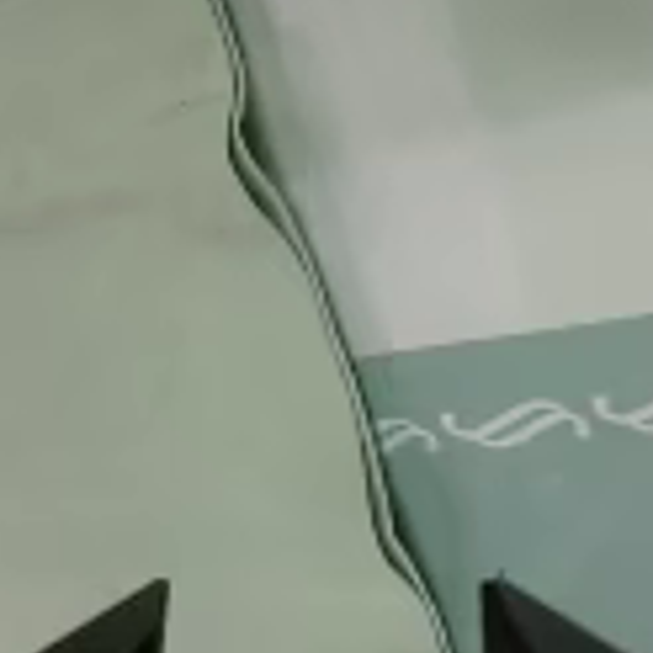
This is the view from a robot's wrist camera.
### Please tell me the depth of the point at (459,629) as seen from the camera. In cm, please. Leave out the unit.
28

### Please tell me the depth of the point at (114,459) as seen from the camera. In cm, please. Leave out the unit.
33

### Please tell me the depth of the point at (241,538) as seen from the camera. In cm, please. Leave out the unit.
31

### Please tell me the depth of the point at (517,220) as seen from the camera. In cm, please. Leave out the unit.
24

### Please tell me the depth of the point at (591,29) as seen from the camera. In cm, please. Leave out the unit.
22

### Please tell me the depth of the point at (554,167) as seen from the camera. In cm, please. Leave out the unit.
24

